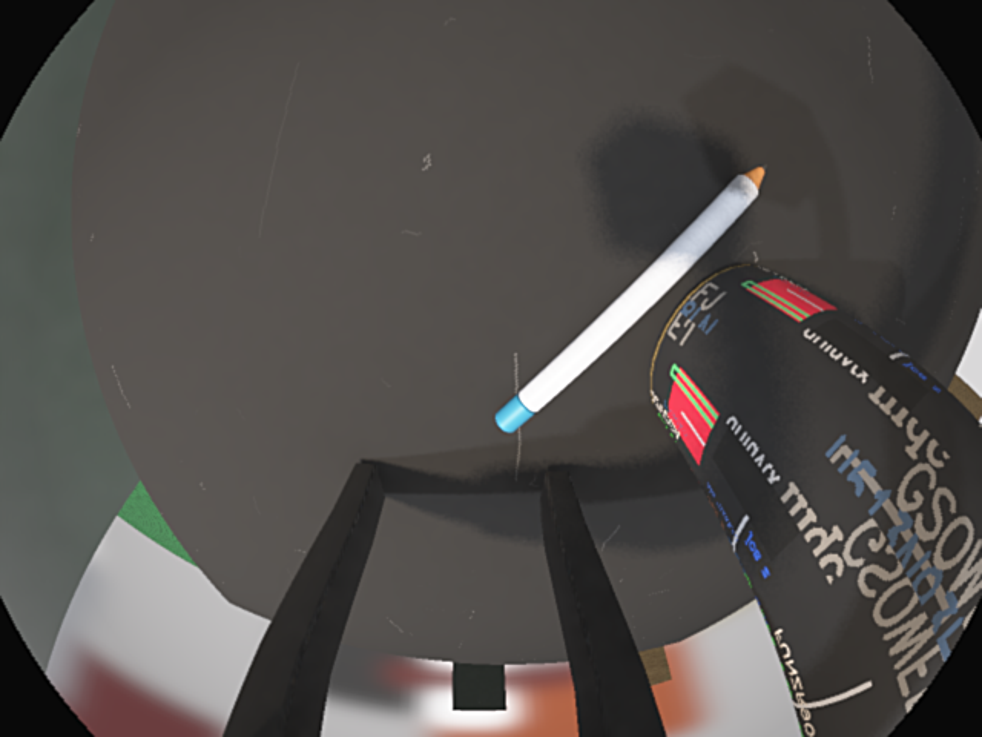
Counting only the direction the gripper points, point column 651, row 541 is ahead of the jaw tips by 7 millimeters.
Counting only the direction the gripper points, point column 481, row 568 is ahead of the jaw tips by 5 millimeters.
Counting only the direction the gripper points, point column 626, row 493 is ahead of the jaw tips by 5 millimeters.
From the viewpoint of this photo, the pen is 82 millimeters away.
The gap from the gripper tips to the can is around 108 millimeters.
In its own frame, the gripper should go toward point column 626, row 493 by 73 millimeters to the right and 15 millimeters down.
